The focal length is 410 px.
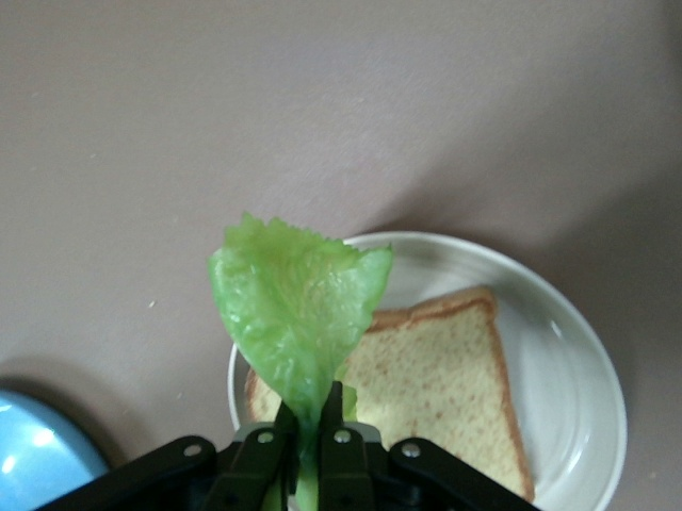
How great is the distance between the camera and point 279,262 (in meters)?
0.146

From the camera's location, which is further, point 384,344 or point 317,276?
point 384,344

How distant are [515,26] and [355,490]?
0.189 meters

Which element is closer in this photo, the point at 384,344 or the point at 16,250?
the point at 384,344

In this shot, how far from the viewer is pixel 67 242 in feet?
0.903

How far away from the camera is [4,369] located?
325 mm

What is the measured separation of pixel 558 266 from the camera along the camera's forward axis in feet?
0.643

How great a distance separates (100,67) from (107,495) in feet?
0.770

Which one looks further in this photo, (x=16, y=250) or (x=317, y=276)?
(x=16, y=250)

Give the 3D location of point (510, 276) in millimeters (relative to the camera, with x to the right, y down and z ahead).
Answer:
(74, 8, 183)

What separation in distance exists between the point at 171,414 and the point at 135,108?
0.667ft

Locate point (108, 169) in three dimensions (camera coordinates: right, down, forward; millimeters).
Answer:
(-145, -54, 252)

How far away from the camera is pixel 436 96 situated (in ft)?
0.631

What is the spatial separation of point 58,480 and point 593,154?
43.5 centimetres

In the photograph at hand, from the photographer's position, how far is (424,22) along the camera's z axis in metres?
0.186

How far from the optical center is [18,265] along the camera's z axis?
0.293 meters

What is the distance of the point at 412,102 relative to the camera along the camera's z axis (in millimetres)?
196
